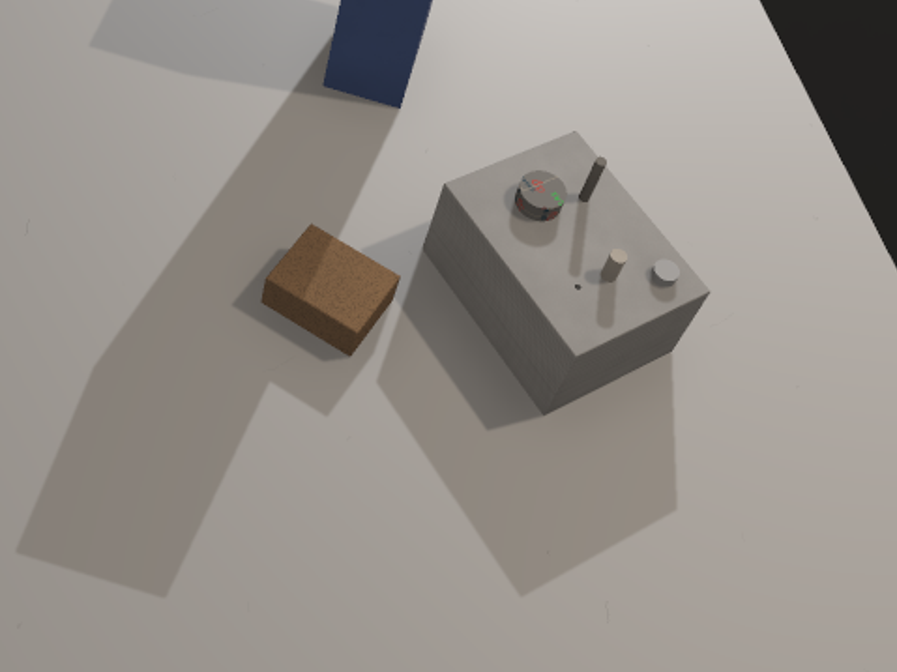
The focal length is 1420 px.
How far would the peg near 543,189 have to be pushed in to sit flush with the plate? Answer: About 0.014 meters.
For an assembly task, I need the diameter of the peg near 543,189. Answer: About 0.032 meters.
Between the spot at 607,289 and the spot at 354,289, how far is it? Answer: About 0.162 meters.
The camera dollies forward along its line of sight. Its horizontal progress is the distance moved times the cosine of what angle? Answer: About 55°.
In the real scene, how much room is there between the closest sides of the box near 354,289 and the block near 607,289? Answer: About 0.042 meters.
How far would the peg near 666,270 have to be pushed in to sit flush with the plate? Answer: About 0.007 meters.
